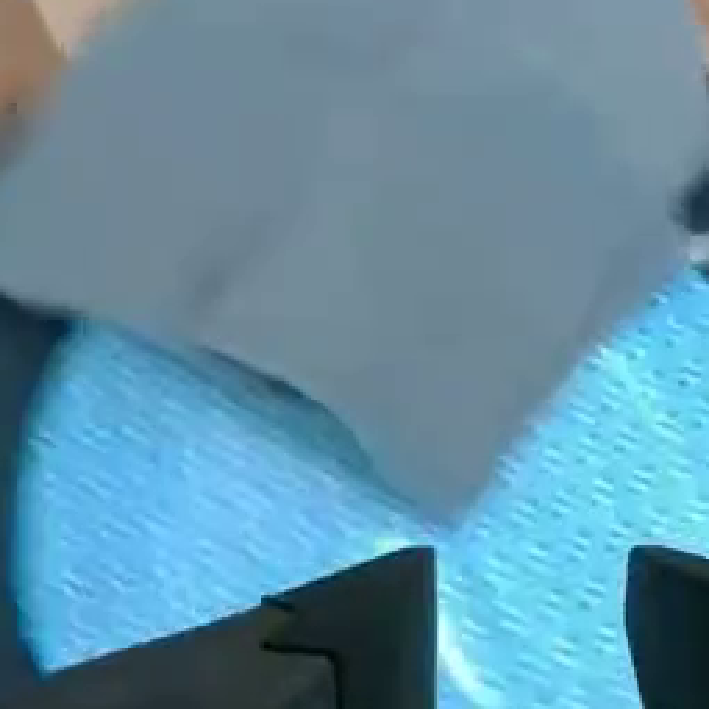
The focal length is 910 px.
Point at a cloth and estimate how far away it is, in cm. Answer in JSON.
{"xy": [365, 148], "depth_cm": 28.6}
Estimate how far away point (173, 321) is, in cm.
26.3
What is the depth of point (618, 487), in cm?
26.6
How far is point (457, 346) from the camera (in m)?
0.26
